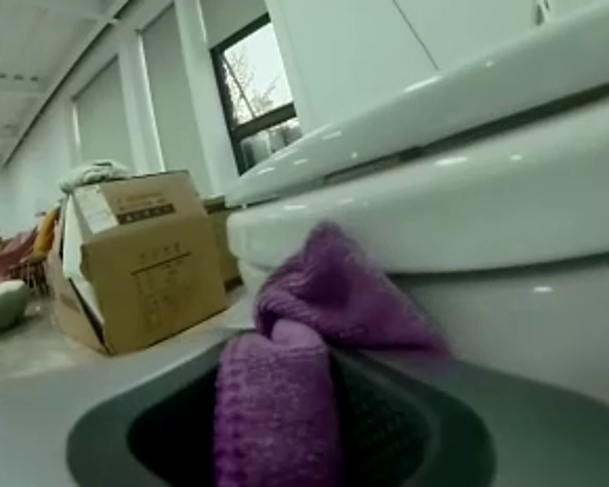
From the viewpoint of this photo, pixel column 179, row 19 is 2.14 metres away.
Pixel column 219, row 168 is at a depth of 2.40 metres.
Of pixel column 200, row 299 and pixel column 38, row 26, the one in front from the camera's view is pixel column 200, row 299.
Of pixel column 162, row 30 and pixel column 467, row 28, nearest the camera position is pixel column 467, row 28.
